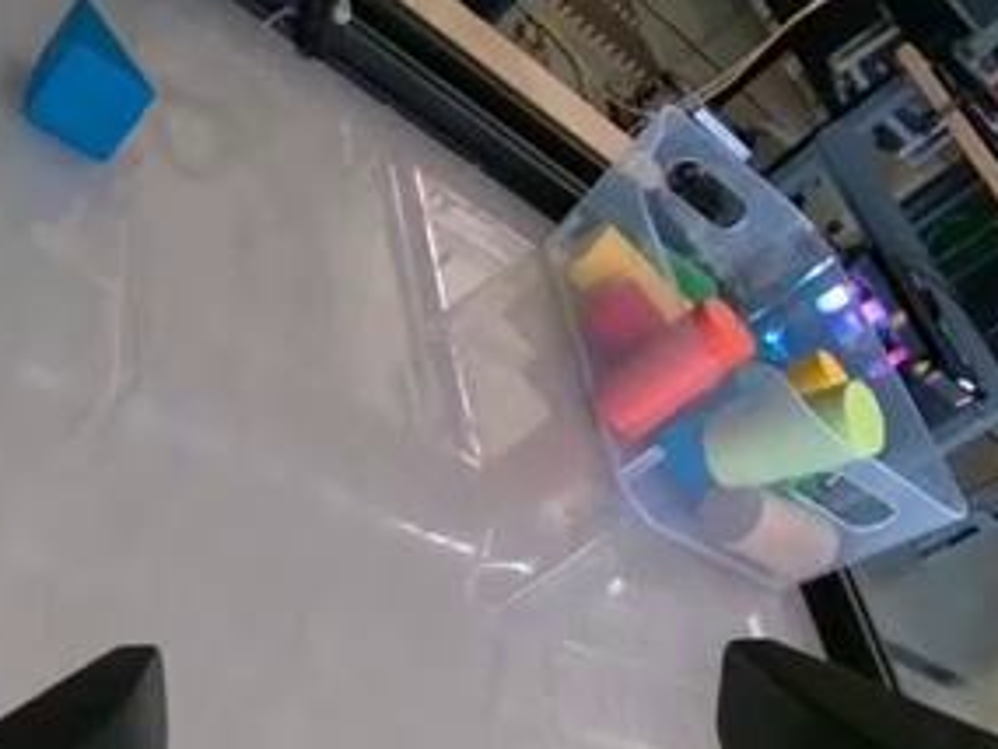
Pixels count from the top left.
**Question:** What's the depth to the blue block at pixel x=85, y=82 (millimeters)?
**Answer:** 329 mm.

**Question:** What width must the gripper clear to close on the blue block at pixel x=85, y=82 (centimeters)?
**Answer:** 3.3 cm.

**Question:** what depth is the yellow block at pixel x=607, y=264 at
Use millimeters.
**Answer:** 510 mm.

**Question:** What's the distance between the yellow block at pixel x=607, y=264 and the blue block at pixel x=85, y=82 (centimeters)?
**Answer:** 26.6 cm.

